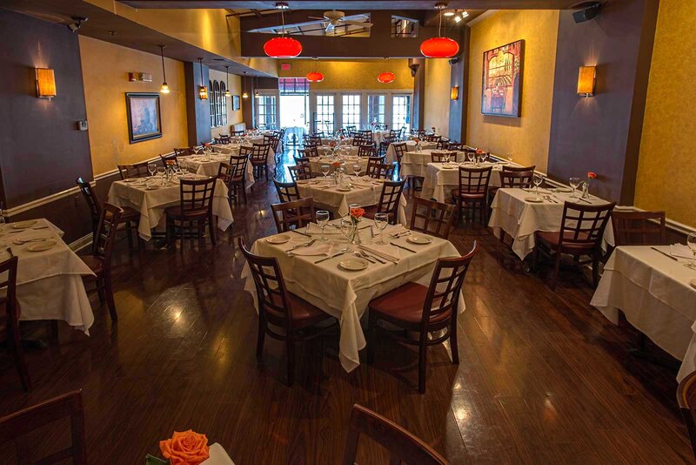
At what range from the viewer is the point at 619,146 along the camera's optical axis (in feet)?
18.3

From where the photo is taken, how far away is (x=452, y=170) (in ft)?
27.5

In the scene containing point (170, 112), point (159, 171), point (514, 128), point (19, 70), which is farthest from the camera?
point (170, 112)

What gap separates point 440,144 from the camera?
12695 millimetres

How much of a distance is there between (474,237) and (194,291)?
161 inches

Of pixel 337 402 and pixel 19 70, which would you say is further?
pixel 19 70

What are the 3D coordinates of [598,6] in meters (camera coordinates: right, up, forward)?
(3.00, 2.70, 5.96)

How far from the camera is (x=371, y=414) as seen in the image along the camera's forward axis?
156 centimetres

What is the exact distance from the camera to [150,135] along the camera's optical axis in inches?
400

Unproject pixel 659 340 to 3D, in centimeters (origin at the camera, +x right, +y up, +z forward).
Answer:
(214, -74, 341)

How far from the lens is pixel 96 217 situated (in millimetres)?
6547

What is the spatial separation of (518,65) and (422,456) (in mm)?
8733

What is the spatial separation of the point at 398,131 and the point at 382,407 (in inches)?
692

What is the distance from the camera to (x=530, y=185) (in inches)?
287

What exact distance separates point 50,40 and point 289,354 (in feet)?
18.1

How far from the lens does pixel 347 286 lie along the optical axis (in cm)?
323

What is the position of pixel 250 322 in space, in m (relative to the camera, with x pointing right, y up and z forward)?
(-0.88, -0.81, 4.50)

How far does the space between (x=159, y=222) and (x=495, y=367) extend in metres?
5.31

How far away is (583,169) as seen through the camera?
6457 mm

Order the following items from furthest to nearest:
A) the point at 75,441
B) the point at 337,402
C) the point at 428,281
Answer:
the point at 428,281
the point at 337,402
the point at 75,441

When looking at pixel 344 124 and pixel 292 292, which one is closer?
pixel 292 292

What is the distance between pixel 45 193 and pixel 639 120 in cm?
701

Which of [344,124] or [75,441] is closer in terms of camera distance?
[75,441]
